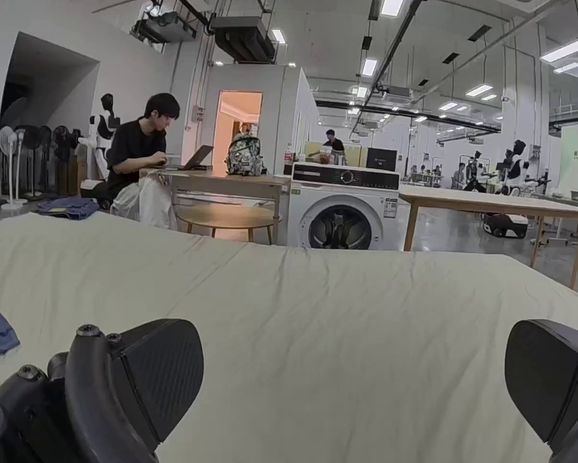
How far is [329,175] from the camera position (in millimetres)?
1386

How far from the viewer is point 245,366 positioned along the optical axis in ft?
1.263

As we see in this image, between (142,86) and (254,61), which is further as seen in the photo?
(254,61)

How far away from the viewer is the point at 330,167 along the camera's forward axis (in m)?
1.378

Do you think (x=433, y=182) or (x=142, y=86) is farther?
(x=433, y=182)

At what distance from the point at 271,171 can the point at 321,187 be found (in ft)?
16.677

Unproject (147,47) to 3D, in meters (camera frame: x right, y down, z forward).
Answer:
(-3.389, -3.764, 4.662)

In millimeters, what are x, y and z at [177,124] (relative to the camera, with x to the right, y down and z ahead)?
(-2638, -2281, 5647)

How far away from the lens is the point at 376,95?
7301mm

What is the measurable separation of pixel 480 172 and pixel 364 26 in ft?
17.297

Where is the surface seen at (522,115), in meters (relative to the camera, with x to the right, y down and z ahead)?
(5.287, -2.554, 4.227)

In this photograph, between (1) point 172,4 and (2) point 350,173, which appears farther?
(1) point 172,4

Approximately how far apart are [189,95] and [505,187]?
6618mm

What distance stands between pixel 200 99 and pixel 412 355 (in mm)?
6891

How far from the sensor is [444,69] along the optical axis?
6.779 m

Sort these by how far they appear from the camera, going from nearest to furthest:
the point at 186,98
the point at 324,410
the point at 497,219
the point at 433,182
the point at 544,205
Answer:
the point at 324,410 → the point at 544,205 → the point at 497,219 → the point at 186,98 → the point at 433,182

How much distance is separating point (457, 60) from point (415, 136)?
3436 mm

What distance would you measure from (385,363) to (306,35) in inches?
355.46

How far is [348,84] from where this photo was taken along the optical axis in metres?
7.531

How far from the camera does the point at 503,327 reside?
414mm

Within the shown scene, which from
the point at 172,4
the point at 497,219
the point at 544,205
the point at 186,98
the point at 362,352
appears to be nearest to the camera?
the point at 362,352

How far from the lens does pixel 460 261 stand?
2.647 ft

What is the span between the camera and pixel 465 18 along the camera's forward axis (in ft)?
14.365
